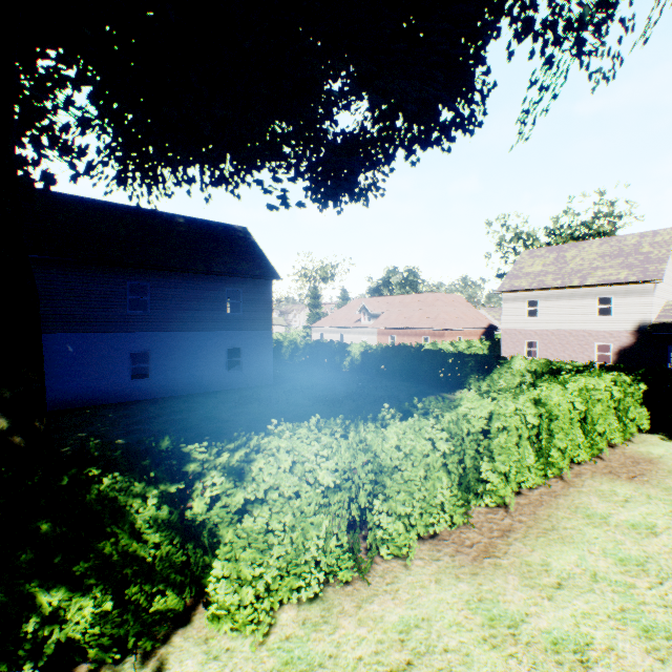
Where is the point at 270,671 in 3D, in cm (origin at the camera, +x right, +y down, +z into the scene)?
(-76, 386, 387)

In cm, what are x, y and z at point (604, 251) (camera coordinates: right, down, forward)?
(2202, -694, 2758)

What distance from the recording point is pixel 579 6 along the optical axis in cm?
824

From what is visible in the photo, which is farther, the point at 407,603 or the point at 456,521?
the point at 456,521

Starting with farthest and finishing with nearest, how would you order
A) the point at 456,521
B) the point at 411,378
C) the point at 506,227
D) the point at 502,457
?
the point at 506,227 → the point at 411,378 → the point at 502,457 → the point at 456,521

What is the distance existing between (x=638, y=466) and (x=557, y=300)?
21378 mm

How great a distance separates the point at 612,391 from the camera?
10.3 m

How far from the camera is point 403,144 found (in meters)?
10.9

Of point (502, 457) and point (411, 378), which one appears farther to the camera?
point (411, 378)

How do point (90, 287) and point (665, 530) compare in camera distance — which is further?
point (90, 287)

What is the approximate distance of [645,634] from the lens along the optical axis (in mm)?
4336

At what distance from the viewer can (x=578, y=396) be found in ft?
30.6

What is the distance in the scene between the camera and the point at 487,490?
725cm

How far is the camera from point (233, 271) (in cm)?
2008

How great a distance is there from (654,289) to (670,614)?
26.6 metres

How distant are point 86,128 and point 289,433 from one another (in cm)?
1124

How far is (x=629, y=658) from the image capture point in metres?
4.02

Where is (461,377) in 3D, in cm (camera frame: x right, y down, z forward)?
(739, 244, 1978)

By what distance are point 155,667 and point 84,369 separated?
15.7 meters

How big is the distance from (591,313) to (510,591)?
2717 centimetres

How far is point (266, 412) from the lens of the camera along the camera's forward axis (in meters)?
15.1

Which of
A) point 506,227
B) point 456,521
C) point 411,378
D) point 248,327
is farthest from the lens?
point 506,227

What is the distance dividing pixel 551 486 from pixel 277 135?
10.2 metres
